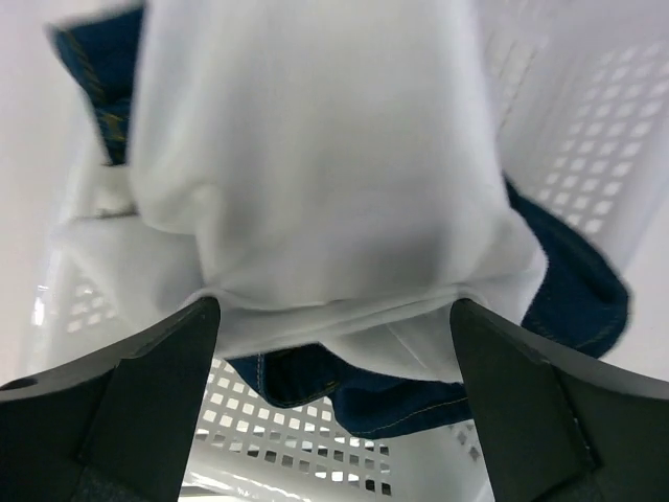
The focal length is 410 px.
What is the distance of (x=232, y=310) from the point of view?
15.1 cm

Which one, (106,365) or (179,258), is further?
(179,258)

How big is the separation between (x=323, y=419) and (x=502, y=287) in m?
0.170

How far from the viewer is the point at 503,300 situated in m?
0.151

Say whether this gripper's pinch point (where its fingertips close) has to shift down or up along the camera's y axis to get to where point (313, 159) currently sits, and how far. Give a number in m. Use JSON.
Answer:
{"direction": "up", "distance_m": 0.052}

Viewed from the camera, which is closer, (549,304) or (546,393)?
(546,393)

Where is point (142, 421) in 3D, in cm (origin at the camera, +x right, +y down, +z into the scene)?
(-4.5, 3.8, 9.3)

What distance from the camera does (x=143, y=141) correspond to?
0.141 meters

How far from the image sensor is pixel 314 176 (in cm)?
14.3

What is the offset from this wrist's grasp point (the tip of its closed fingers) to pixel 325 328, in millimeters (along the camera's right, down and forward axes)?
(-3, 8, 3)

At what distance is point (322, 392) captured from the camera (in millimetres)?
245

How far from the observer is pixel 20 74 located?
0.884 ft

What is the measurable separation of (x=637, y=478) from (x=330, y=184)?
0.112 metres

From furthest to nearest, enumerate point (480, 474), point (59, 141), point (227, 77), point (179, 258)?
point (59, 141) > point (480, 474) > point (179, 258) > point (227, 77)

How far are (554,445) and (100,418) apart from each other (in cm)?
8.8

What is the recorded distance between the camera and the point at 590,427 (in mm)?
69

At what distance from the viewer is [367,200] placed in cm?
14.5

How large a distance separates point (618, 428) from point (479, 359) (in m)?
0.061

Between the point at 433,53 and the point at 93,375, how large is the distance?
0.436 feet

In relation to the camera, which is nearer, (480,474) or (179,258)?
(179,258)

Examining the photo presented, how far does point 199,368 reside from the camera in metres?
0.130

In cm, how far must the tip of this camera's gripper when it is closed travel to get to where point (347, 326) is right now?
0.9

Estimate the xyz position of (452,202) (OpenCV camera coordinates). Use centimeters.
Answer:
(4.0, -1.9, 14.3)

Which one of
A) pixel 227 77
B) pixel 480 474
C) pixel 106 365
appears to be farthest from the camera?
pixel 480 474

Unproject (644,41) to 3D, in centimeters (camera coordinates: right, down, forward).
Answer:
(16.4, -11.5, 21.7)

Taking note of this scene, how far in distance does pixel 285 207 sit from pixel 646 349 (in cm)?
34.3

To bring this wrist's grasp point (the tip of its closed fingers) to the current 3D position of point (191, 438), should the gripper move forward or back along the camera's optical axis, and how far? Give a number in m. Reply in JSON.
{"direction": "back", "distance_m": 0.026}
